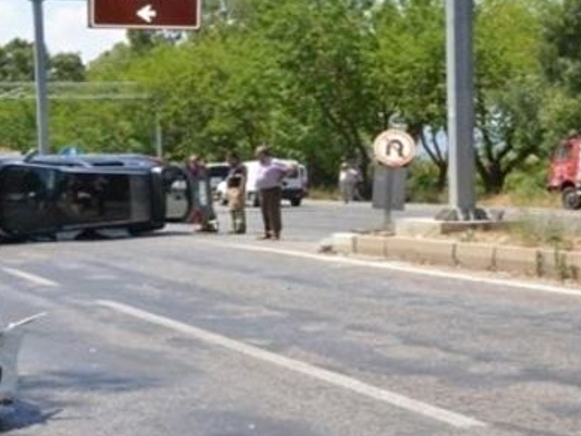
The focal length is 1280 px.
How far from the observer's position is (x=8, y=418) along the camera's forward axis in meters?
7.23

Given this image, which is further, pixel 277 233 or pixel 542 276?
pixel 277 233

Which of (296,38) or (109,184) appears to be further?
(296,38)

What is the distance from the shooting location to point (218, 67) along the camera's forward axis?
2624 inches

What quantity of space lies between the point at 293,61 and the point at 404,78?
4.62 m

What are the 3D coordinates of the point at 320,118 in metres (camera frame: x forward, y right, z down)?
(54.77, 1.27, -4.24)

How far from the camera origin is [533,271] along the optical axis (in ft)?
45.6

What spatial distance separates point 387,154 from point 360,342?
30.6 feet

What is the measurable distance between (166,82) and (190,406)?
62.9 metres

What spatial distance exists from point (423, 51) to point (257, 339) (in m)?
44.1

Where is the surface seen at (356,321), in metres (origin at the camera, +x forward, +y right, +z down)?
(10.95, 0.56, 0.89)

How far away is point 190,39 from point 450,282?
64582mm

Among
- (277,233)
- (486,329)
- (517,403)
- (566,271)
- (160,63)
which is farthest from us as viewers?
(160,63)

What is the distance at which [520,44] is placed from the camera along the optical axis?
54.1 meters

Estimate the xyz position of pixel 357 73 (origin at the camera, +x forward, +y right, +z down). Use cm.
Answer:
(5378, 281, -603)

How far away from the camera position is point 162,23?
27650mm

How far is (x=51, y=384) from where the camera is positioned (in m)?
8.29

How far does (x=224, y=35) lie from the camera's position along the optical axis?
246 feet

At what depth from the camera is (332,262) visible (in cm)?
1685

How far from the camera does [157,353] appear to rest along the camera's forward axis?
374 inches

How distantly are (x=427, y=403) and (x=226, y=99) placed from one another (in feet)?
187

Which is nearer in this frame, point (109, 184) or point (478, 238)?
point (478, 238)

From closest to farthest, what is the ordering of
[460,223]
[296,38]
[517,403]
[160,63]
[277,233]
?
1. [517,403]
2. [460,223]
3. [277,233]
4. [296,38]
5. [160,63]
